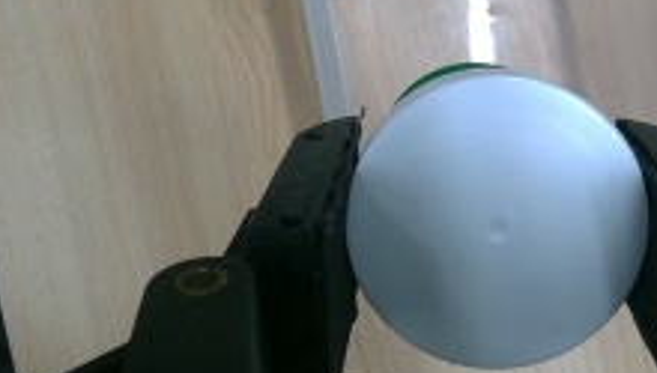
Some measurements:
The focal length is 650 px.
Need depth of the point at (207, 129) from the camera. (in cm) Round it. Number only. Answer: 28
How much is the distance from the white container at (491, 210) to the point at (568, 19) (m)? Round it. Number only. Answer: 0.22
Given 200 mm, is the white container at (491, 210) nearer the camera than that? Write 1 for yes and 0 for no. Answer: 1
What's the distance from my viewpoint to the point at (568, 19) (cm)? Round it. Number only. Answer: 27
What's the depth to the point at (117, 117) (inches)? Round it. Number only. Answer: 11
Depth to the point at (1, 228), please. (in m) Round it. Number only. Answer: 0.29
